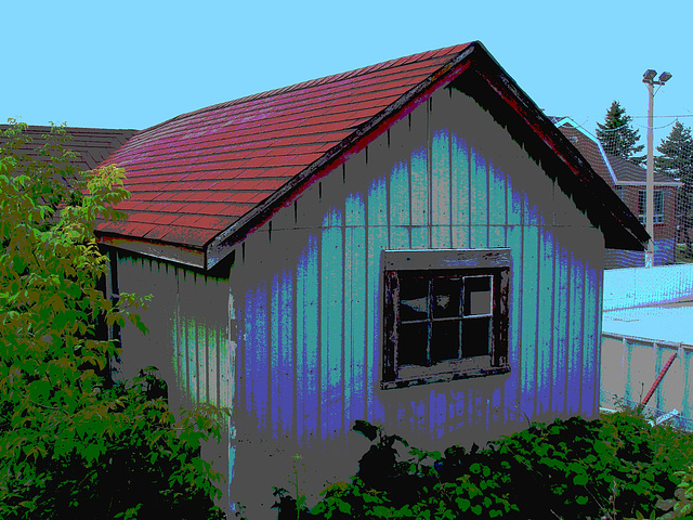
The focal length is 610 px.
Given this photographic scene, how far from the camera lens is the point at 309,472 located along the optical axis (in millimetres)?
5043

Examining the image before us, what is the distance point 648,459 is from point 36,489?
562 centimetres

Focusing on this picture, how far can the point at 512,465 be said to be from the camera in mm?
5406

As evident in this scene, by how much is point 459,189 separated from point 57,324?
3.61m

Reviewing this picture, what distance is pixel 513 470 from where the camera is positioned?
210 inches

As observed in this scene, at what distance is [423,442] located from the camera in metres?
5.62

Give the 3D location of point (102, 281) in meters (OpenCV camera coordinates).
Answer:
(-3.32, 0.29, 8.27)

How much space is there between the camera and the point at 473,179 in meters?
5.80

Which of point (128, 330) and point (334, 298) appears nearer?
point (334, 298)

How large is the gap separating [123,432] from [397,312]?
254 centimetres

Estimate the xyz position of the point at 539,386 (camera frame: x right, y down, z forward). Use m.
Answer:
(2.01, 1.31, 6.32)

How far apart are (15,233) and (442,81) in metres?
3.56

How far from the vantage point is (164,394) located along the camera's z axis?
6332 millimetres

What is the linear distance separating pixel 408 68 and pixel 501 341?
283 centimetres

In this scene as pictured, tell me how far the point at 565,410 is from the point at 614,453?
0.78m

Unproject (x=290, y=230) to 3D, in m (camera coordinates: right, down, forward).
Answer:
(-0.45, -0.24, 4.95)

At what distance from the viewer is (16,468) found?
4.10 metres

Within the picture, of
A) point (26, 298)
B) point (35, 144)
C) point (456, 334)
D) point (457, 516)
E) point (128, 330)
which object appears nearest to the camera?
point (26, 298)

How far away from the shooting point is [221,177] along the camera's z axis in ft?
19.7

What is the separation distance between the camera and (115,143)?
45.7 ft

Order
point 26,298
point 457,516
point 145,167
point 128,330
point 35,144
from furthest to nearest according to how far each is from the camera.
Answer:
point 35,144 → point 145,167 → point 128,330 → point 457,516 → point 26,298

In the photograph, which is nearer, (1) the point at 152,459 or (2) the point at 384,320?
(1) the point at 152,459

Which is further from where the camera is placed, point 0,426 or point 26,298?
point 0,426
